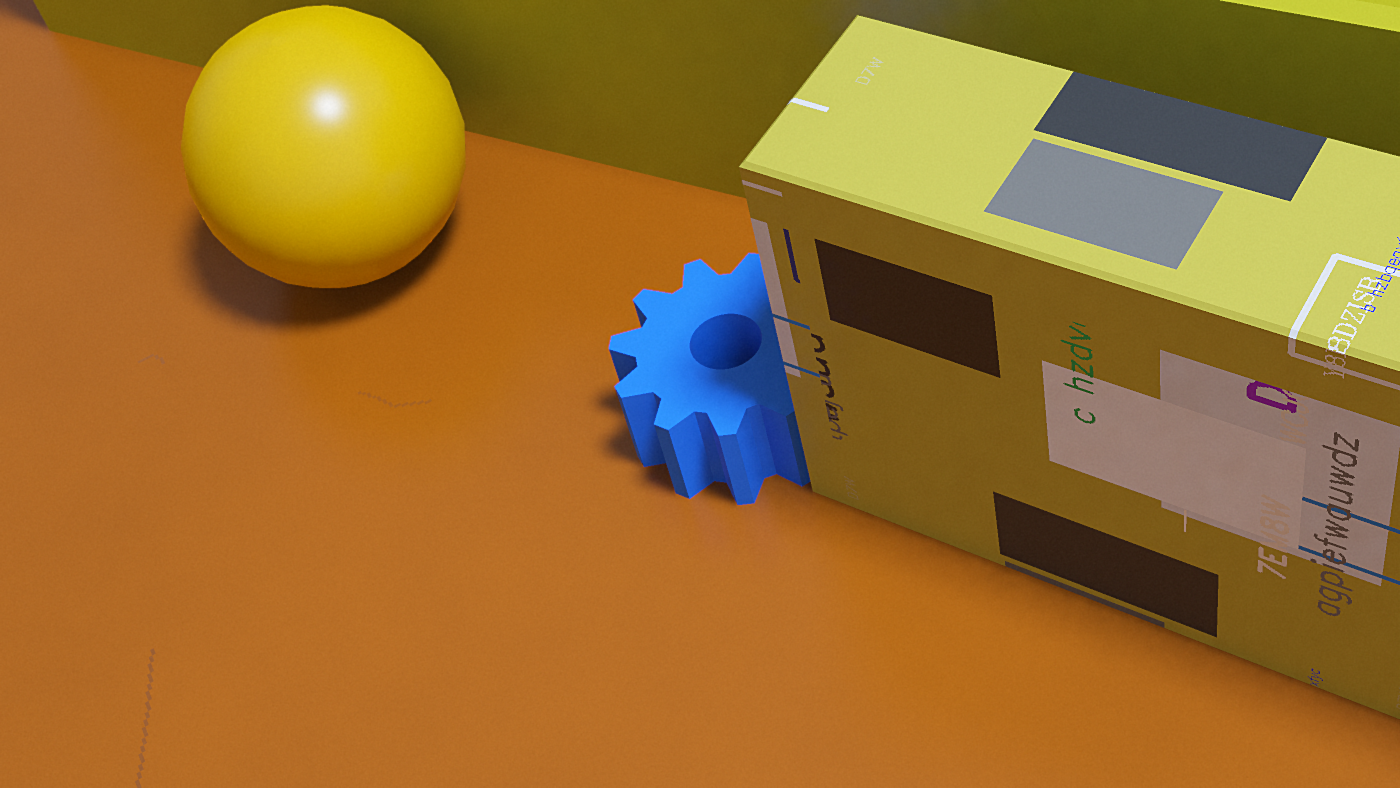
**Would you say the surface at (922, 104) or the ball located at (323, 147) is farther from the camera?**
ball located at (323, 147)

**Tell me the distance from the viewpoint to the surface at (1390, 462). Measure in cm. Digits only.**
27.6

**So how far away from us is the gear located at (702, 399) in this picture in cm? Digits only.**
36.2

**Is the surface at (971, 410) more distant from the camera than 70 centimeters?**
Nope.

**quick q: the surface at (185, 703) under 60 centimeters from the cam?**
Yep.

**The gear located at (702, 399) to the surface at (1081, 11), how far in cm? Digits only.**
9.3

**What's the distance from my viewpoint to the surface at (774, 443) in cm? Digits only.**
36.6

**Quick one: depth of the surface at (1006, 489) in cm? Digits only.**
33.3

